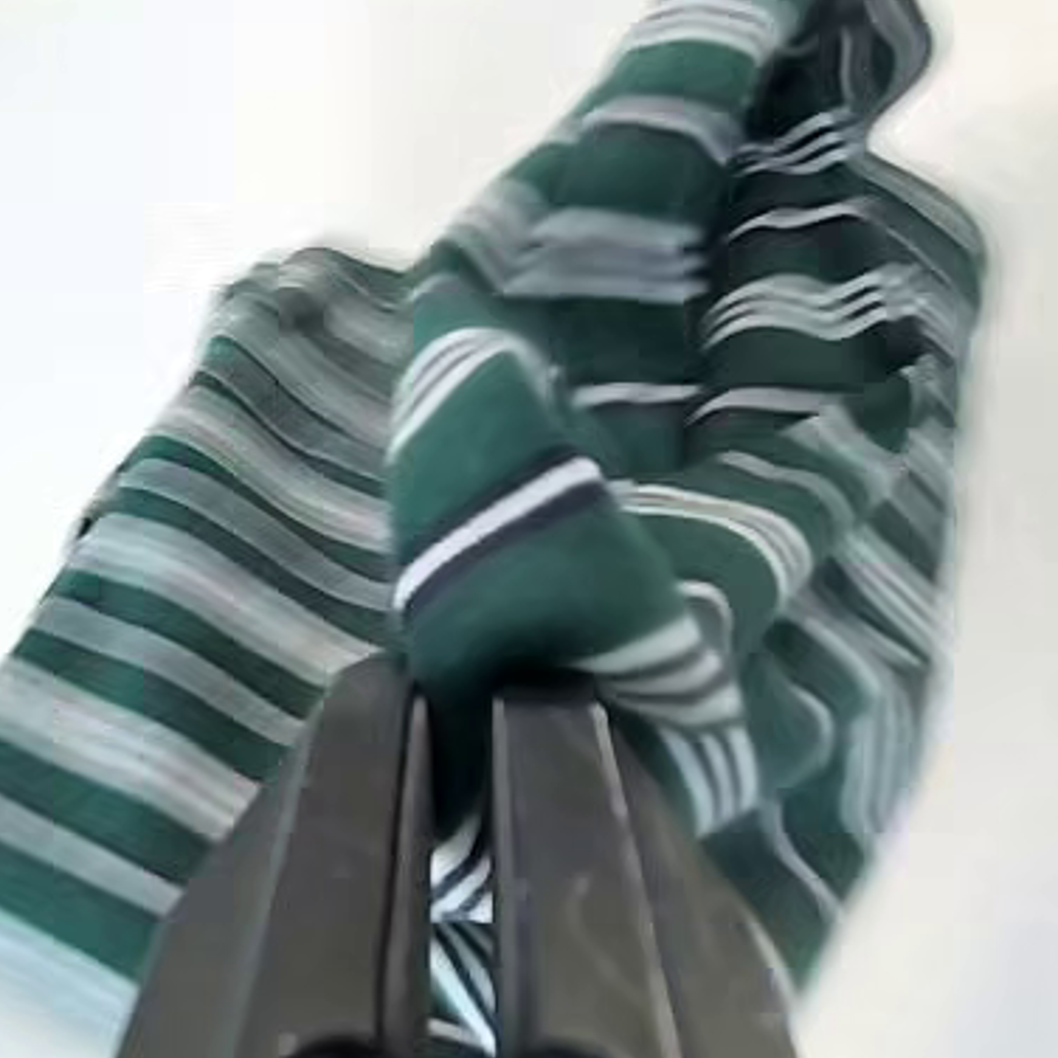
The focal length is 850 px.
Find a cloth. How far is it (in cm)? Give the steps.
Pixel: (353, 491)
Opposite edges: (241, 280), (919, 753)
Size in the image = sqrt((919 - 241)^2 + (753 - 280)^2) = 827 px
Actual size: about 20.1 cm
Depth = focal length * actual size / size in the image = 850 * 20.1 / 827 = 20.7 cm
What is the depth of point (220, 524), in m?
0.187
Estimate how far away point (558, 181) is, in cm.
13.6
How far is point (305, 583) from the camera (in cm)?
17.7
